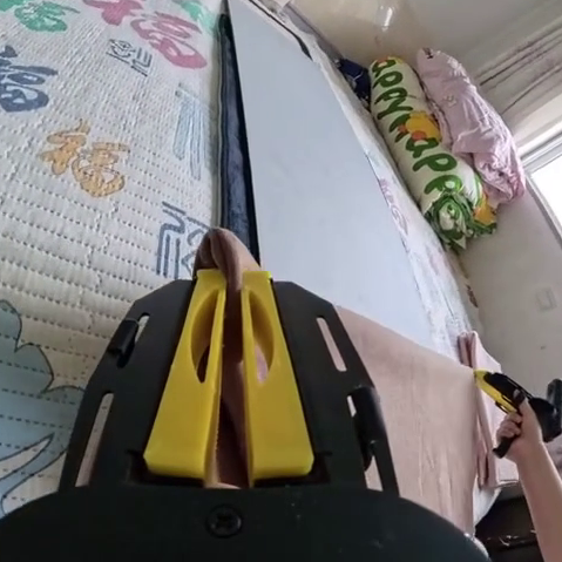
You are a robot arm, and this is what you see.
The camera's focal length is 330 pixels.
**Question:** Would the spot at pixel x=248, y=232 be farther from the viewpoint than the spot at pixel x=282, y=177? Yes or no?
**Answer:** No

**Question:** Estimate, in the real 3D scene, the distance from the spot at pixel x=514, y=146 to the spot at pixel x=353, y=79. [centimeters]
**Answer:** 79.4

**Question:** Distance between the spot at pixel x=248, y=232 and the spot at pixel x=105, y=127 please
[centimeters]
**Answer:** 14.1

